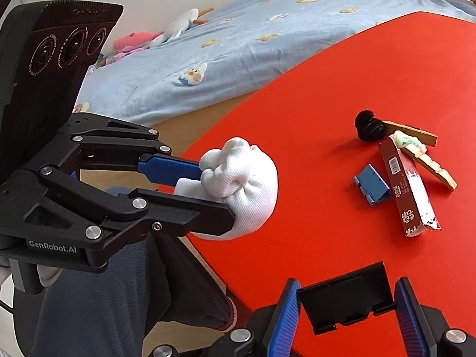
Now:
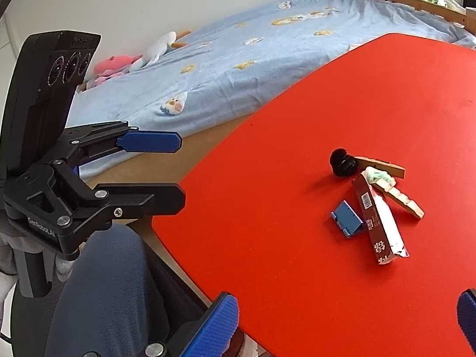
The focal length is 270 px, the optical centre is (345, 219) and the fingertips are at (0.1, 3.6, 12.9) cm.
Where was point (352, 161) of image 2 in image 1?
[379, 124]
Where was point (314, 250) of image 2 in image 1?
[333, 217]
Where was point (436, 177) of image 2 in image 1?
[470, 149]
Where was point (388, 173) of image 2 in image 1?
[419, 140]
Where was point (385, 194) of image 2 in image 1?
[416, 160]
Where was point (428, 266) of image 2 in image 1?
[461, 241]
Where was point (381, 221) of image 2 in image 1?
[411, 188]
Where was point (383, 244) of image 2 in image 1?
[412, 213]
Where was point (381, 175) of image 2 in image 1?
[412, 140]
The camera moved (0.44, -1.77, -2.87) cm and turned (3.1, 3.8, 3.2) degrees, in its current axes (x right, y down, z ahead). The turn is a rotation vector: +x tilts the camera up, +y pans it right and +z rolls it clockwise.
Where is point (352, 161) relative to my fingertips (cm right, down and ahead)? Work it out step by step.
In image 1: (379, 124)
Lens distortion: too large to triangulate
Depth by eye ≈ 28.2 cm
Right of the camera = (x - centre x) · depth / focal length = (352 - 345) · 28.2 / 270 = 0.7 cm
Down from the camera = (y - centre y) · depth / focal length = (161 - 219) · 28.2 / 270 = -6.1 cm
Offset = (right, down, depth) - fingertips = (0.7, -6.1, 28.2) - (0.1, 3.6, 12.9) = (0.6, -9.7, 15.3) cm
Would the fingertips close on that exact spot? no
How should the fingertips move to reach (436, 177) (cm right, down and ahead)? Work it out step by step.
In image 1: (470, 149)
Lens distortion: too large to triangulate
Depth by eye ≈ 28.8 cm
Right of the camera ≈ 10.3 cm
Down from the camera ≈ -4.7 cm
Offset = (right, down, depth) - fingertips = (10.3, -4.7, 28.8) - (0.1, 3.6, 12.9) = (10.2, -8.3, 15.9) cm
Would the fingertips close on that exact spot? no
